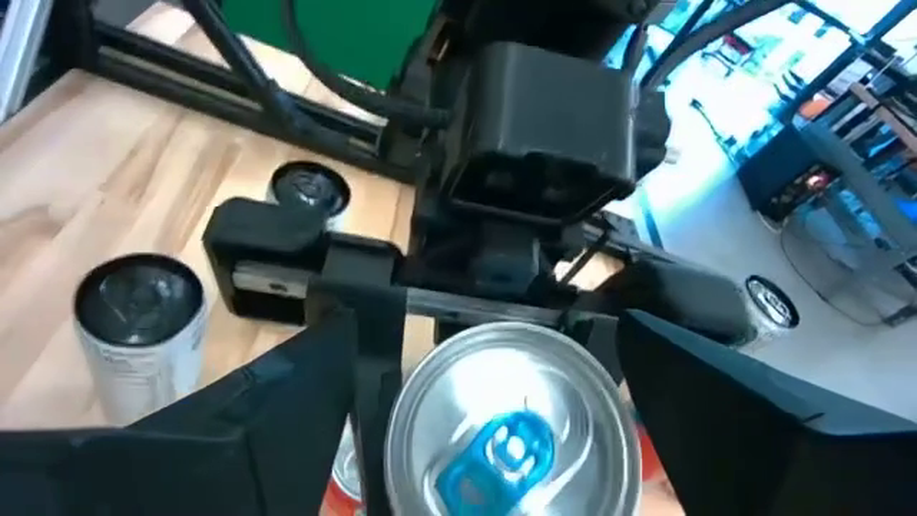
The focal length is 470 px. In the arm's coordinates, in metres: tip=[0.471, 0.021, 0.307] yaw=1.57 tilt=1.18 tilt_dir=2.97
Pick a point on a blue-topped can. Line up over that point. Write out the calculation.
Blue-topped can: at (510, 442)
Where the gripper would land: (500, 331)
Error right in the picture: about 0.001 m
Error up in the picture: about -0.025 m
Picture right, in the arm's axes = (cos(yaw), sin(yaw)) = (cos(1.57), sin(1.57)) = (0.001, 1.000)
Picture up, in the arm's axes = (-sin(yaw), cos(yaw)) = (-1.000, 0.001)
Move = error right * picture right + error up * picture up = 0.001 * (0.001, 1.000) + (-0.025) * (-1.000, 0.001) = (0.025, 0.001) m
Goal = tip + move = (0.471, 0.021) + (0.025, 0.001) = (0.496, 0.022) m
Distance to move = sqrt(0.025^2 + 0.001^2) = 0.025 m
Already lined up (within 0.02 m)? 0.025 >= 0.02, so no
